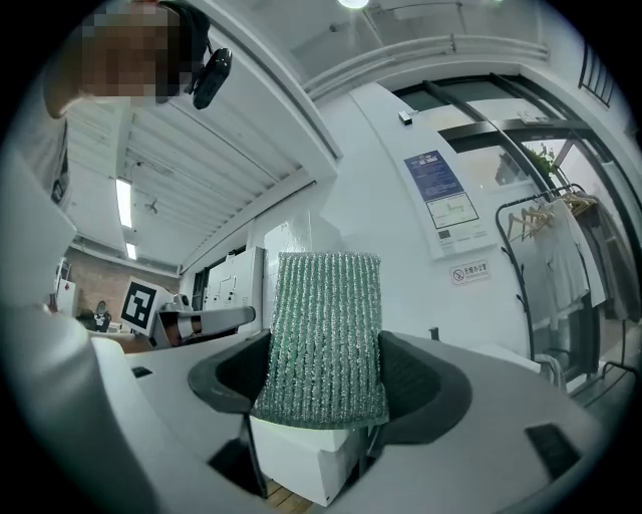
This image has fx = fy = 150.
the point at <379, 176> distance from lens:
1139 mm.
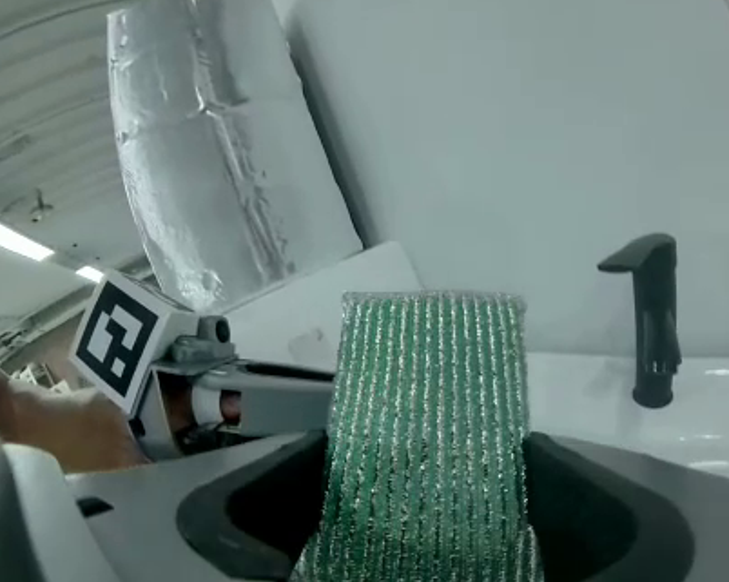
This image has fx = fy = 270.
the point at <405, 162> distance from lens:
464 mm.
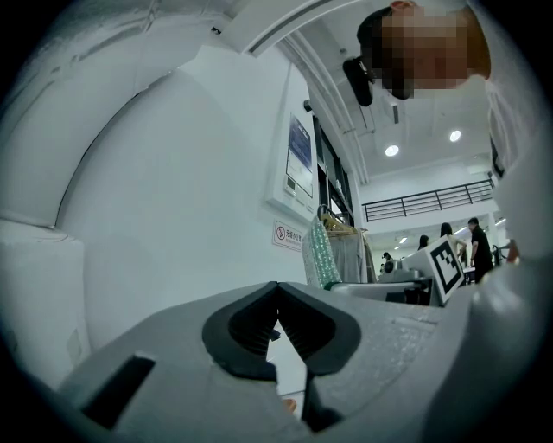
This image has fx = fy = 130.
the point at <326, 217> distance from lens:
993 mm.
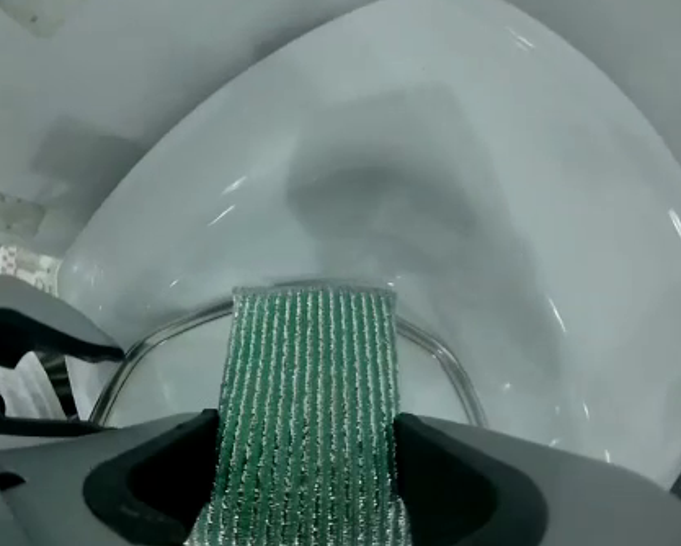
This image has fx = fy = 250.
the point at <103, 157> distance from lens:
149 mm.
